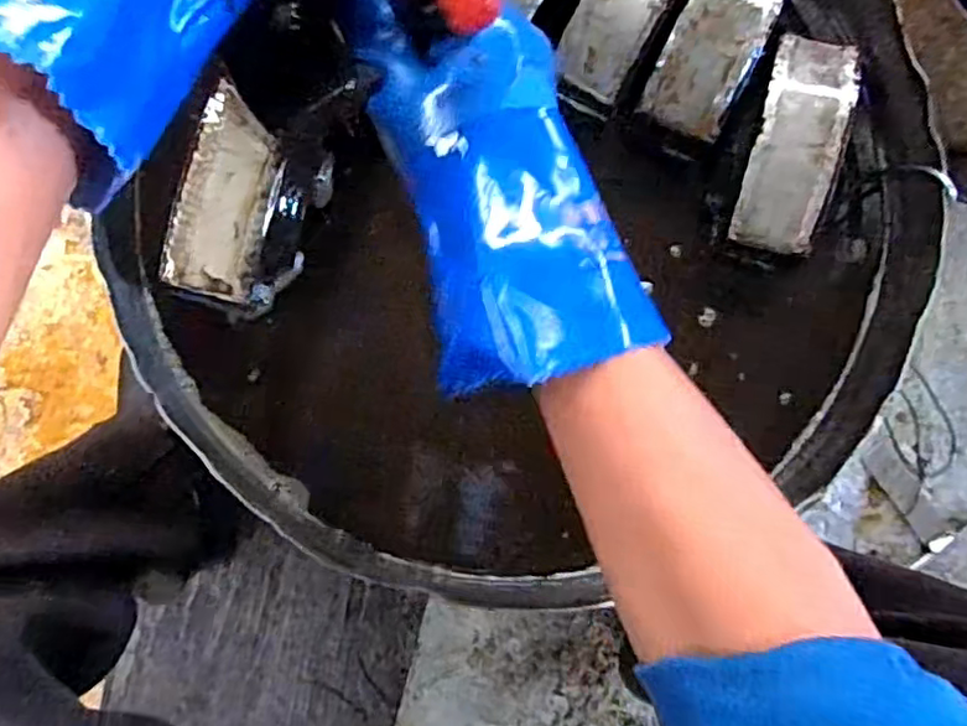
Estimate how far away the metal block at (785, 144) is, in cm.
51.6
